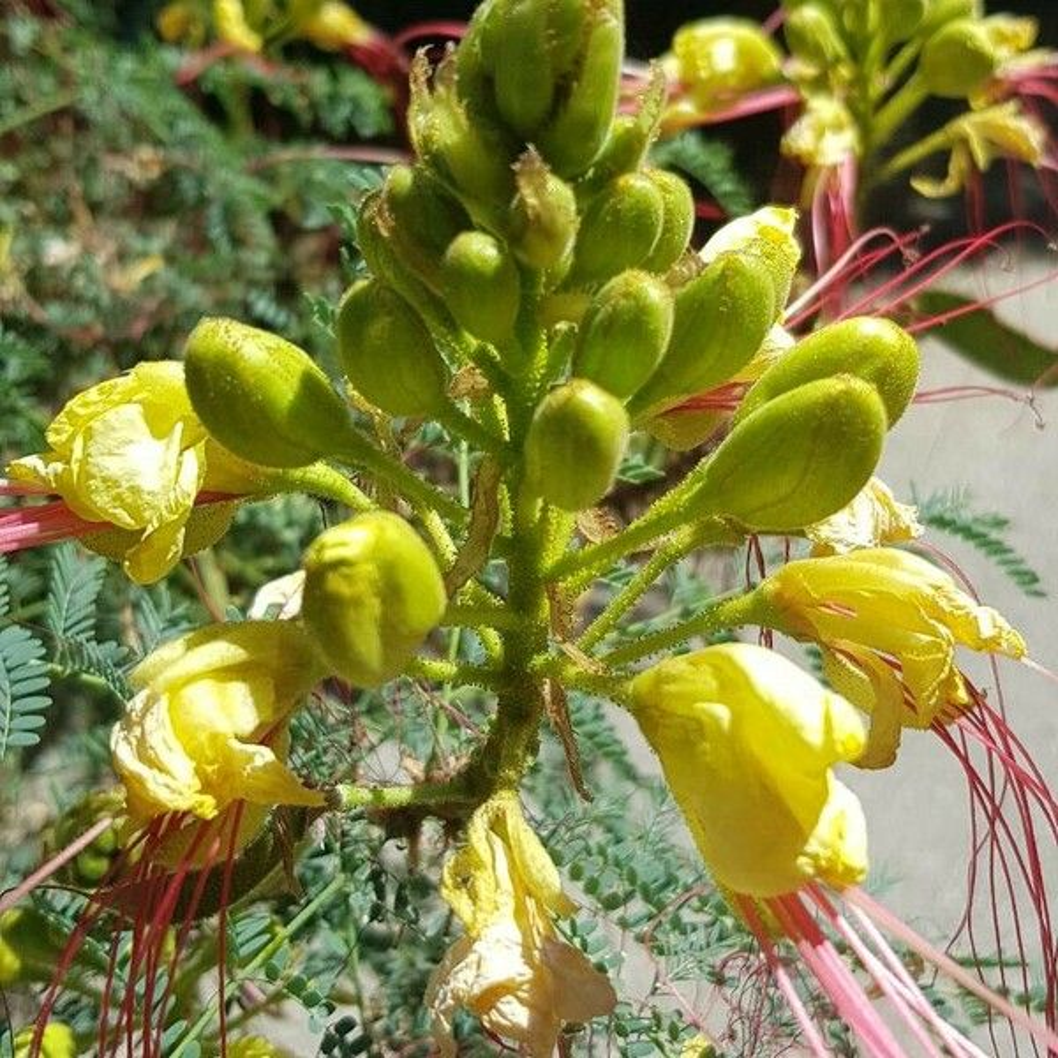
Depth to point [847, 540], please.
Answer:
~23.9 cm
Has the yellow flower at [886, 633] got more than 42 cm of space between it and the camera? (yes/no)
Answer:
No
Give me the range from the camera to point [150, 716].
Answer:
~22.1 cm
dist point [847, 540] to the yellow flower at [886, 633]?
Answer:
~1.3 cm
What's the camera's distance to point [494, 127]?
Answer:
~22.7 cm
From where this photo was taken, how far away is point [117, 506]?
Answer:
~22.9 cm
